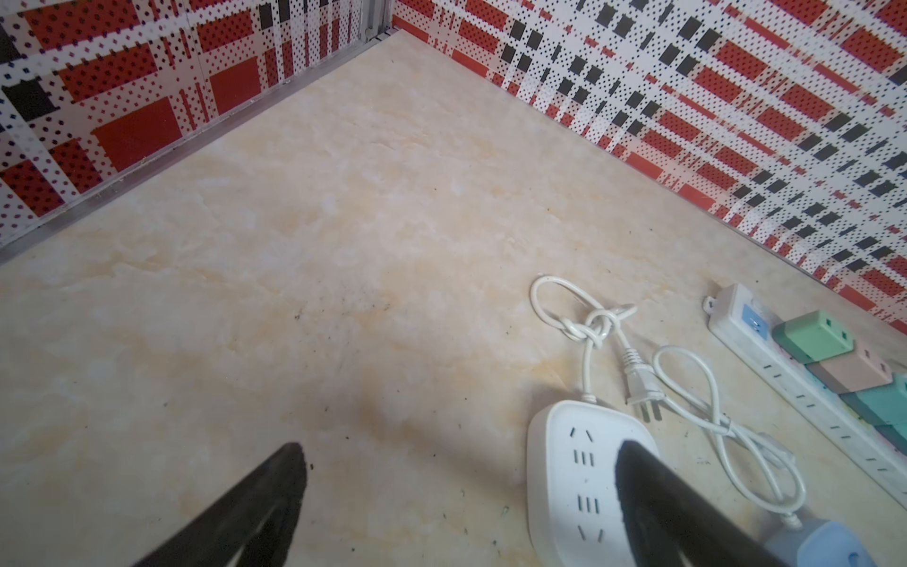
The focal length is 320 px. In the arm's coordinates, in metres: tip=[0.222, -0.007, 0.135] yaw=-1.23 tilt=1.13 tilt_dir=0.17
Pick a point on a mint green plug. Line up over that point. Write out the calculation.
Mint green plug: at (814, 337)
Going straight down, the gripper lands at: (387, 495)
Gap right in the picture: about 0.422 m
Gap up in the picture: about 0.138 m
Picture right, in the arm's axes = (cos(yaw), sin(yaw)) = (cos(-1.23), sin(-1.23)) = (0.334, -0.942)
Picture up, in the arm's axes = (-sin(yaw), cos(yaw)) = (0.942, 0.334)
Move = gap right * picture right + gap up * picture up = 0.422 * (0.334, -0.942) + 0.138 * (0.942, 0.334) = (0.271, -0.351) m
Target = tip + move = (0.222, -0.007) + (0.271, -0.351) = (0.493, -0.358) m
Distance to move = sqrt(0.271^2 + (-0.351)^2) = 0.443 m
Lined up before moving (within 0.02 m)? 0.443 >= 0.02, so no
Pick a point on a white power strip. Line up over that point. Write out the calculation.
White power strip: at (741, 320)
Going straight down, the gripper lands at: (387, 495)
Gap right in the picture: about 0.377 m
Gap up in the picture: about 0.166 m
Picture right, in the arm's axes = (cos(yaw), sin(yaw)) = (cos(-1.23), sin(-1.23)) = (0.334, -0.942)
Picture up, in the arm's axes = (-sin(yaw), cos(yaw)) = (0.942, 0.334)
Move = gap right * picture right + gap up * picture up = 0.377 * (0.334, -0.942) + 0.166 * (0.942, 0.334) = (0.282, -0.300) m
Target = tip + move = (0.222, -0.007) + (0.282, -0.300) = (0.504, -0.307) m
Distance to move = sqrt(0.282^2 + (-0.300)^2) = 0.412 m
Lined up before moving (within 0.02 m)? 0.412 >= 0.02, so no
